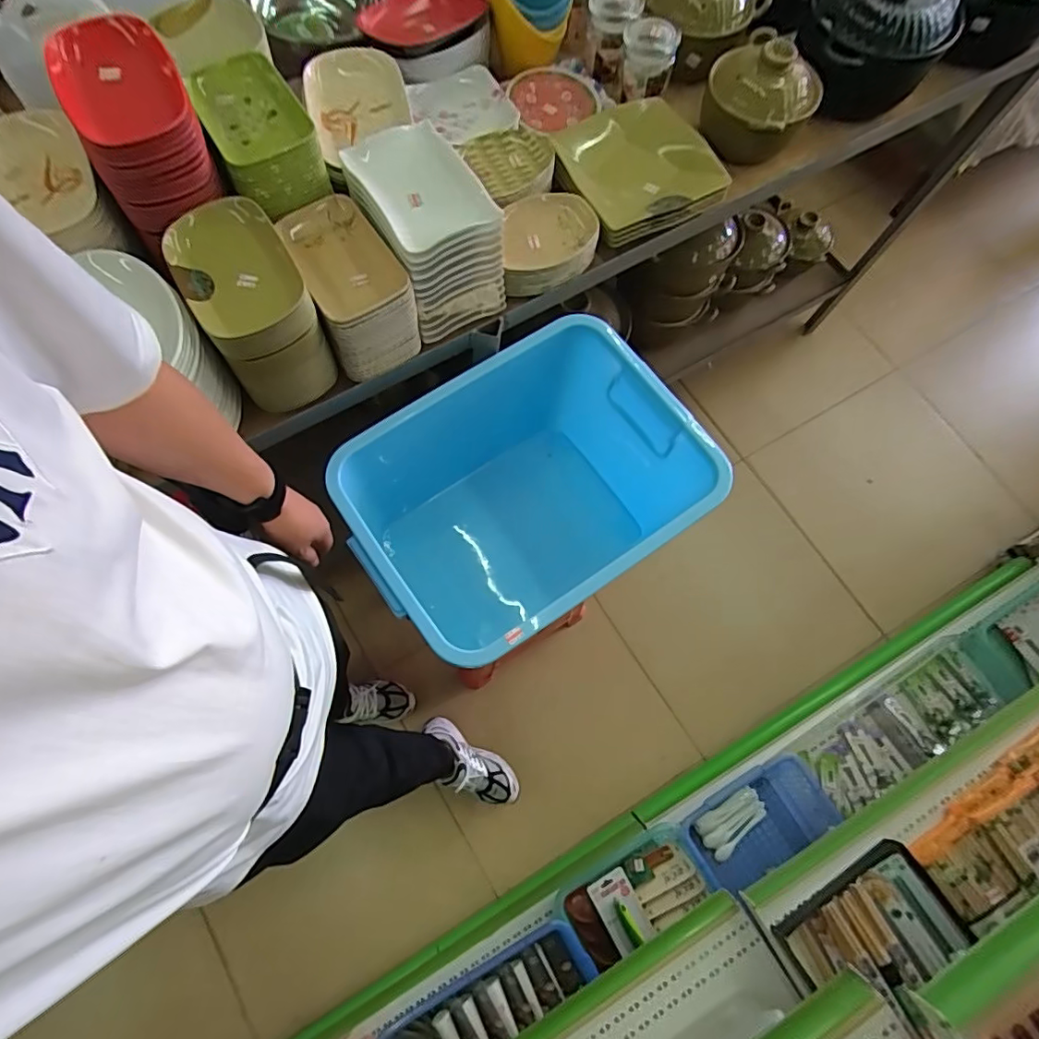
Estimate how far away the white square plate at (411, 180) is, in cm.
71.6
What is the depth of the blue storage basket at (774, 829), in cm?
111.0
